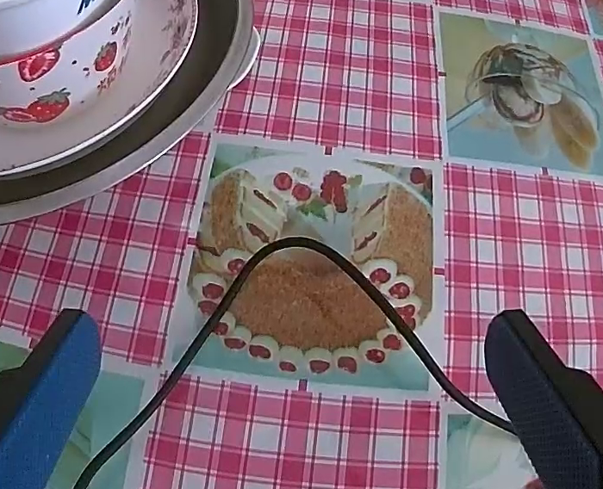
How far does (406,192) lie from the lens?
0.27 metres

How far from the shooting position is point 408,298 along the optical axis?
0.800ft

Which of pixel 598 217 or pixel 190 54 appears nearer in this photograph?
pixel 190 54

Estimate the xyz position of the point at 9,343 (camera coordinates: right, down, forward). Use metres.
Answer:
(-0.136, 0.051, 0.220)

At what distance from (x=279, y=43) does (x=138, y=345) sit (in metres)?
0.19

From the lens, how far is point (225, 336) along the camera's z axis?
0.762 feet

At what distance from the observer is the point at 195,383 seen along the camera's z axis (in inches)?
8.77

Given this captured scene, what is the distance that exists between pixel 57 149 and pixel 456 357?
0.681 ft

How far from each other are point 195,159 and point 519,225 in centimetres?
17.3

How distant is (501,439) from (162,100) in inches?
8.44

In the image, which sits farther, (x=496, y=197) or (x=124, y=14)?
(x=496, y=197)

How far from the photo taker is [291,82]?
0.29m

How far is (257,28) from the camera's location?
1.001ft

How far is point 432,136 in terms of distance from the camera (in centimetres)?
28.1

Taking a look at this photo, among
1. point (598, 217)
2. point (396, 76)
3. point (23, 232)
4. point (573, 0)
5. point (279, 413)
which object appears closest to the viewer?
point (279, 413)

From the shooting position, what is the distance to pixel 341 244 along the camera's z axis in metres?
0.25

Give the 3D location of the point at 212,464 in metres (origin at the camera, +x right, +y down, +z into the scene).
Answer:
(-0.037, 0.094, 0.208)

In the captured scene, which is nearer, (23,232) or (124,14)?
(124,14)

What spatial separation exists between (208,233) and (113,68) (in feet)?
0.29

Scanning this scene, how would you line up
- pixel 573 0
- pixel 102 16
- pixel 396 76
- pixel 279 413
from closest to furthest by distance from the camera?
pixel 102 16
pixel 279 413
pixel 396 76
pixel 573 0

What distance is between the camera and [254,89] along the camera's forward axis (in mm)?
286

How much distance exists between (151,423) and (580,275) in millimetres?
221

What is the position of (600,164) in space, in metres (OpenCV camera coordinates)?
(0.181, -0.042, 0.280)
